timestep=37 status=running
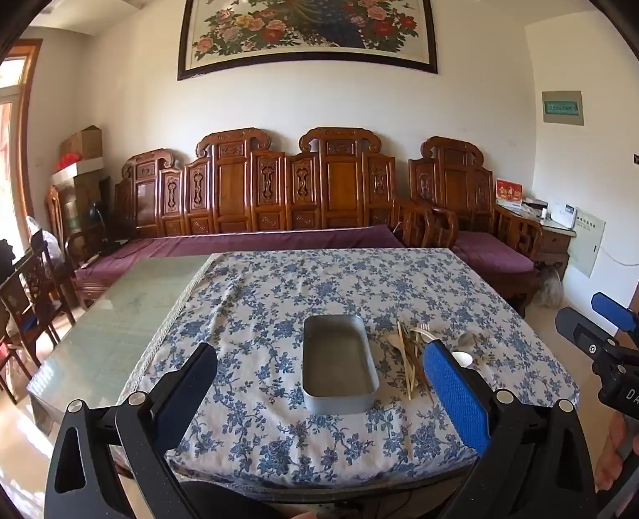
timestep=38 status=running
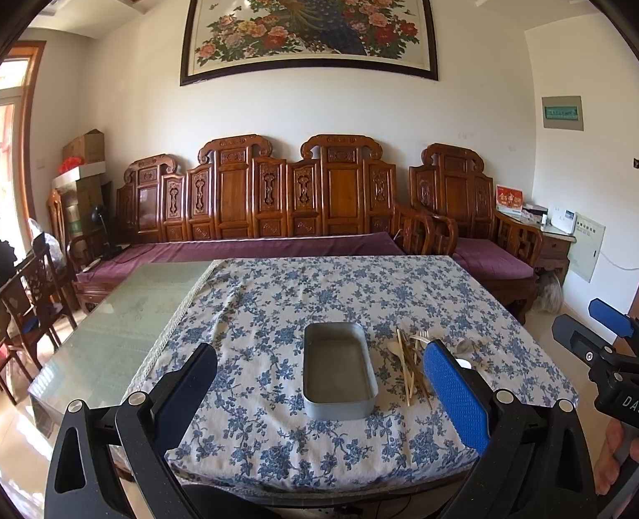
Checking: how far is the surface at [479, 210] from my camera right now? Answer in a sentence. The estimated depth of the surface at [479, 210] from the camera is 1.59 meters.
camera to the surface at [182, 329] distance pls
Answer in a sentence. In this image, the depth of the surface at [182, 329] is roughly 0.58 meters.
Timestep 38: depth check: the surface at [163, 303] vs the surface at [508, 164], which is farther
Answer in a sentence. Of the surface at [163, 303] and the surface at [508, 164], the more distant from the viewpoint is the surface at [508, 164].
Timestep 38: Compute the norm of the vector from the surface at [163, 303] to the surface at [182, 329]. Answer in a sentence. The straight-line distance between the surface at [163, 303] and the surface at [182, 329] is 0.17 meters.
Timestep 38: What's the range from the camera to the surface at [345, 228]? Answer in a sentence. The z-distance from the camera to the surface at [345, 228] is 1.62 meters.
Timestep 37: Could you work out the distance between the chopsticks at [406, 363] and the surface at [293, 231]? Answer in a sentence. The segment joining the chopsticks at [406, 363] and the surface at [293, 231] has a length of 1.22 meters.
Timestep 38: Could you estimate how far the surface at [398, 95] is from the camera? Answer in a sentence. The estimated depth of the surface at [398, 95] from the camera is 1.42 meters.
